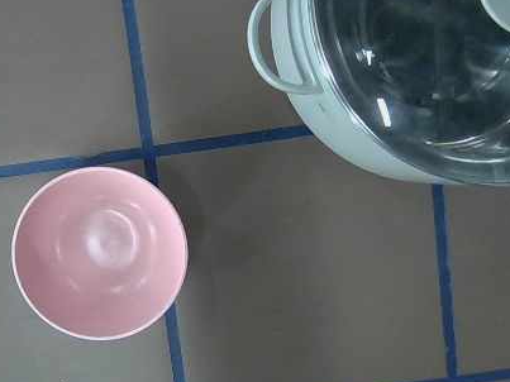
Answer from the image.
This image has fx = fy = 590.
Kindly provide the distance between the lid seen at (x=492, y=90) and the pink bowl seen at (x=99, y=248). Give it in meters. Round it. Measured point to point, the lid seen at (x=492, y=90) and the pink bowl seen at (x=99, y=248) are 0.33 m apart.
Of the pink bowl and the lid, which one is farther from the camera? From the camera's viewpoint, the farther of the lid and the pink bowl is the pink bowl.
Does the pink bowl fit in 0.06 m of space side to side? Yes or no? No.
